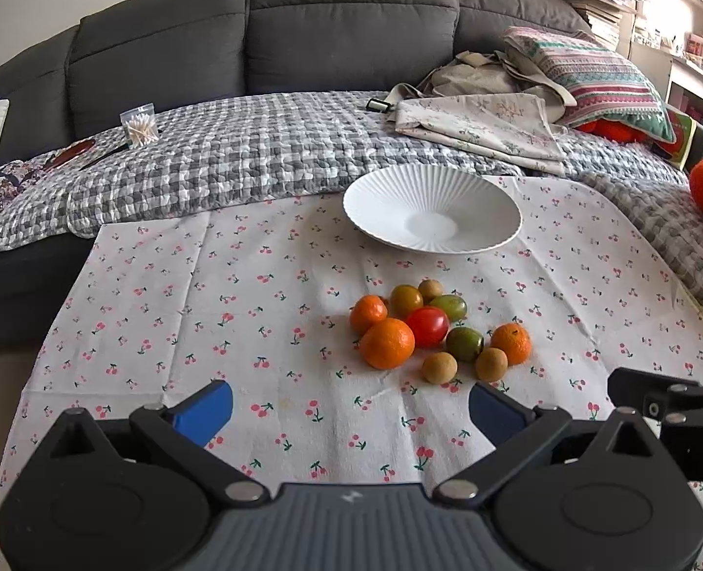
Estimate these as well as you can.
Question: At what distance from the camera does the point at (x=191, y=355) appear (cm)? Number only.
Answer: 30.9

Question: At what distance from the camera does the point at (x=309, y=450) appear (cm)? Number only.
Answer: 24.3

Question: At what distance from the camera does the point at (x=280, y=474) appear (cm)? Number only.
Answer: 22.8

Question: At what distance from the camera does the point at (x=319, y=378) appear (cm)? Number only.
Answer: 29.0

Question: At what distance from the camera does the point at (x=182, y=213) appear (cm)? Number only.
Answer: 48.8

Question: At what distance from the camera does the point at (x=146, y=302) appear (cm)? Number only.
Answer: 36.0

